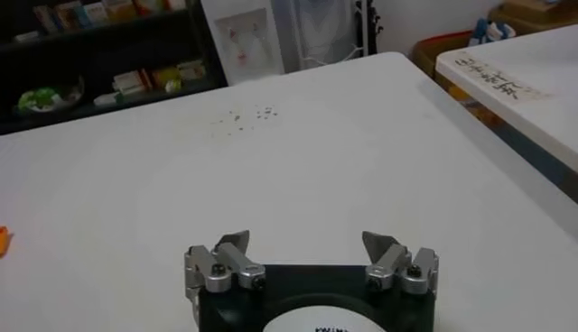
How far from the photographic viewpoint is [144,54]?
1707 mm

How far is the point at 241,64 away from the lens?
1468 millimetres

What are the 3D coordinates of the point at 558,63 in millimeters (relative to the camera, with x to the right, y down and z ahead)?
(339, -132, 375)

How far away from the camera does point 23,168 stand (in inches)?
20.59

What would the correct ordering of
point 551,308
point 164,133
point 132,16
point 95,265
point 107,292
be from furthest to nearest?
point 132,16
point 164,133
point 95,265
point 107,292
point 551,308

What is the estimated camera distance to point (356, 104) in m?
0.47

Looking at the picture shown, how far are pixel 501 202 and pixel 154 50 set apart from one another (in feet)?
6.14

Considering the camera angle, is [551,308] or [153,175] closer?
[551,308]

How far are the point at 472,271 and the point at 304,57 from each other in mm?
1756

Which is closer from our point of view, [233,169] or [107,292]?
[107,292]

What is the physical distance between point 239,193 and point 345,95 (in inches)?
10.28

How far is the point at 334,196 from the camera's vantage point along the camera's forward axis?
327 mm

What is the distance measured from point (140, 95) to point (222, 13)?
719mm

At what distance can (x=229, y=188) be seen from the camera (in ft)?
1.22

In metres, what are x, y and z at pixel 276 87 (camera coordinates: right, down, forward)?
(-0.031, -0.156, 0.581)

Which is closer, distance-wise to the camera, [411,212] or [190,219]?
[411,212]

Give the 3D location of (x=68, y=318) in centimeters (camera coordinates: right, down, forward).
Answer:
(-20.7, 14.0, 27.1)

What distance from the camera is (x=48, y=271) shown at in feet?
1.06

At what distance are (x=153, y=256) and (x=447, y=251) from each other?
0.938ft

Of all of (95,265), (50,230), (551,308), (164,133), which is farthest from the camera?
(164,133)

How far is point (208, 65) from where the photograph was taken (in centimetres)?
165.4

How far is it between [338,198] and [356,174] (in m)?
0.04

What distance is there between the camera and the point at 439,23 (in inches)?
69.87
